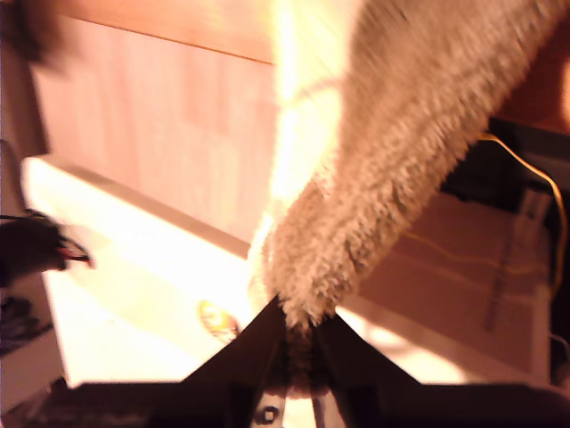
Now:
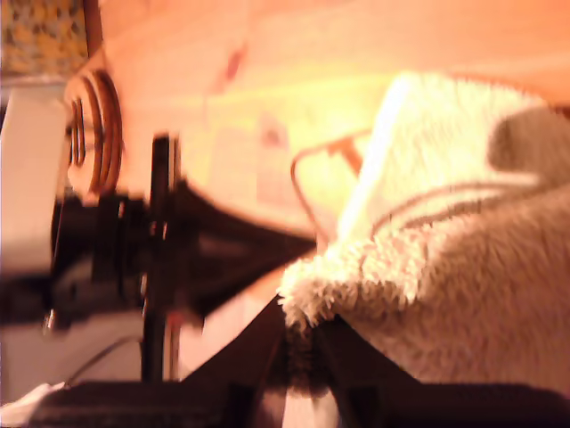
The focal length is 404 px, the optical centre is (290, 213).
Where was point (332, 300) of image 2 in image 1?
moved
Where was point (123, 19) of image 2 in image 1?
out of view
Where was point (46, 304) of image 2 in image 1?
out of view
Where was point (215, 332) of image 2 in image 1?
[109, 105]
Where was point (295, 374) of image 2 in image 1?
on the gripper
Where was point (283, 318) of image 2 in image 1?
on the gripper
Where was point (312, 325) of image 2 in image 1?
on the gripper
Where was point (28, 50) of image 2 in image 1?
out of view
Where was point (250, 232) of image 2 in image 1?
out of view
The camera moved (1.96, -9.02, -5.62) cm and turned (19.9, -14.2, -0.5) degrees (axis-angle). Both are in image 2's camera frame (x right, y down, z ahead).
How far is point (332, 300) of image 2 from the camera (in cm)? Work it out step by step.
Match in image 1: it moved, so can't triangulate
Depth by eye ≈ 10.6 cm
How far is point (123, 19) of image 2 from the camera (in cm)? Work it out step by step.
Match in image 1: out of view, so can't triangulate
Depth by eye ≈ 54.4 cm
